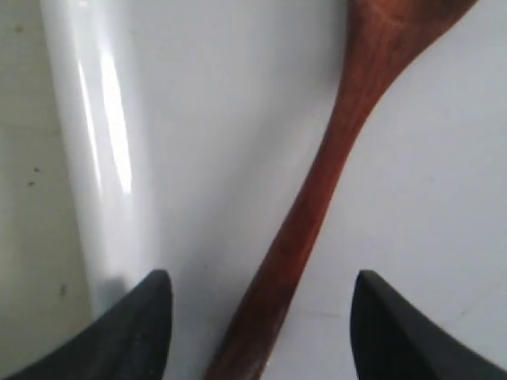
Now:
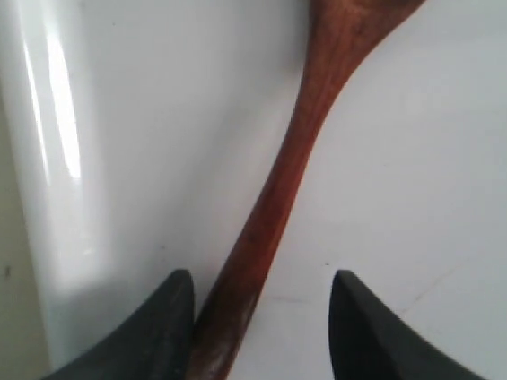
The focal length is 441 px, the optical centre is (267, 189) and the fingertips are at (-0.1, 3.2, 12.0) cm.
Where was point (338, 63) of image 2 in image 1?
[375, 77]
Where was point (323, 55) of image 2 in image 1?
[360, 69]
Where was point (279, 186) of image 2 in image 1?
[312, 197]
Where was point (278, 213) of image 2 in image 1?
[310, 224]
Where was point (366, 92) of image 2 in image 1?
[405, 103]
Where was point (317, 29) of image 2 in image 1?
[354, 43]
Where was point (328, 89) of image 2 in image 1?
[364, 102]
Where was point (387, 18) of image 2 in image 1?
[425, 32]
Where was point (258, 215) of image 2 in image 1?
[290, 225]
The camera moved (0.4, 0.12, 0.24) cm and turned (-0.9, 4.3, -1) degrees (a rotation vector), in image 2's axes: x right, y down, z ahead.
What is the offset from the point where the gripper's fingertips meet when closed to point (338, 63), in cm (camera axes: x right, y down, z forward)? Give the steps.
In image 1: (375, 77)
Lens distortion: small, but the point shifts too little to triangulate reliably
Depth by eye ≈ 11.8 cm
Right of the camera = (x - centre x) * depth / focal length = (338 - 267) * 11.8 / 441 = 1.9 cm
Down from the camera = (y - centre y) * depth / focal length = (63 - 189) * 11.8 / 441 = -3.4 cm
From the fingertips = (right, down, depth) - fingertips = (1.9, -3.4, 11.8) - (-0.1, 3.2, 12.0) = (2.0, -6.6, -0.2) cm
Between the fingers? no
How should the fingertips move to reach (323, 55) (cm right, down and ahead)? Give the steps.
In image 1: (360, 69)
Lens distortion: small
Without the rotation = (360, 69) rotated by (0.9, -4.3, 1) degrees = (328, 64)
Disparity in y = 64 - 55 = 9 px, too small to triangulate
Depth by eye ≈ 11.8 cm
Right of the camera = (x - centre x) * depth / focal length = (323 - 267) * 11.8 / 441 = 1.5 cm
Down from the camera = (y - centre y) * depth / focal length = (55 - 189) * 11.8 / 441 = -3.6 cm
From the fingertips = (right, down, depth) - fingertips = (1.5, -3.6, 11.8) - (-0.1, 3.2, 12.0) = (1.6, -6.8, -0.2) cm
Between the fingers? no
